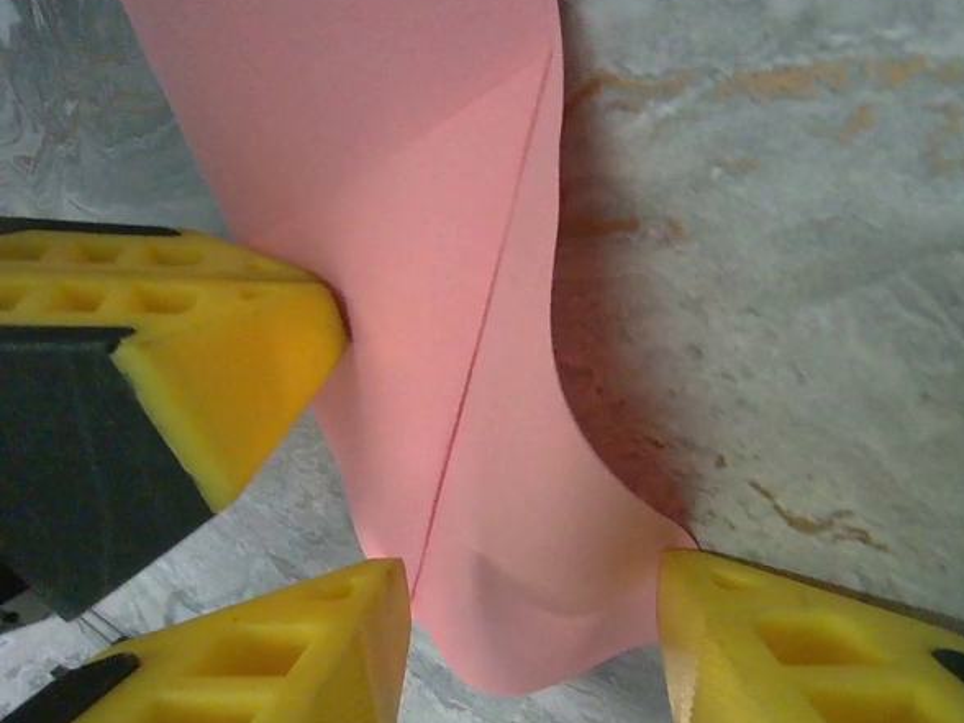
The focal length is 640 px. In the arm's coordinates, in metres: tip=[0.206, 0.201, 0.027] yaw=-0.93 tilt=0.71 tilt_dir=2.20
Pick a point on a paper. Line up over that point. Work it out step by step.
Paper: pixel (427, 195)
Going straight down, the gripper lands at: (572, 550)
Offset right in the picture ≈ -0.031 m
Offset up in the picture ≈ 0.051 m
Picture right, in the arm's axes = (cos(yaw), sin(yaw)) = (cos(-0.93), sin(-0.93)) = (0.598, -0.802)
Picture up, in the arm's axes = (-sin(yaw), cos(yaw)) = (0.802, 0.598)
Move = offset right × picture right + offset up × picture up = -0.031 × (0.598, -0.802) + 0.051 × (0.802, 0.598) = (0.022, 0.055) m
Target = tip + move = (0.206, 0.201) + (0.022, 0.055) = (0.228, 0.256) m
Distance to move = √(0.022² + 0.055²) = 0.059 m
Lined up already (within 0.02 m)? 0.059 ≥ 0.02, so no
